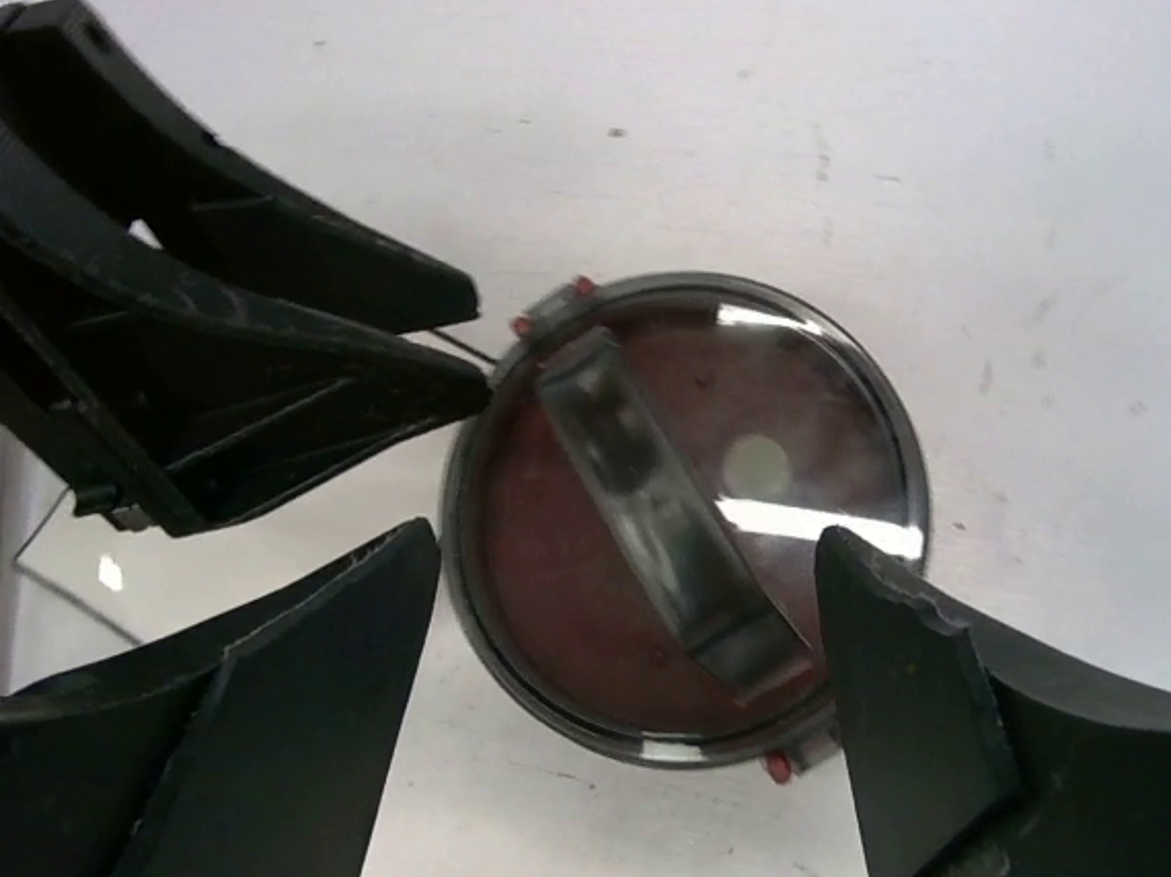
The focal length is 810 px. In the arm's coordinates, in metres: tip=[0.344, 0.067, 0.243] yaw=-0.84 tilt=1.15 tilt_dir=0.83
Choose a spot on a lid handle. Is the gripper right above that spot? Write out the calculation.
Lid handle: at (728, 625)
Spot straight below the gripper: (673, 569)
Offset right in the picture: about 0.011 m
Offset up in the picture: about -0.013 m
Picture right, in the arm's axes = (cos(yaw), sin(yaw)) = (cos(-0.84), sin(-0.84)) = (0.667, -0.745)
Picture up, in the arm's axes = (-sin(yaw), cos(yaw)) = (0.745, 0.667)
Move = offset right * picture right + offset up * picture up = 0.011 * (0.667, -0.745) + (-0.013) * (0.745, 0.667) = (-0.002, -0.017) m
Target = tip + move = (0.344, 0.067) + (-0.002, -0.017) = (0.342, 0.050) m
Distance to move = sqrt((-0.002)^2 + (-0.017)^2) = 0.017 m
Lined up (within 0.02 m)? 0.017 < 0.02, so yes
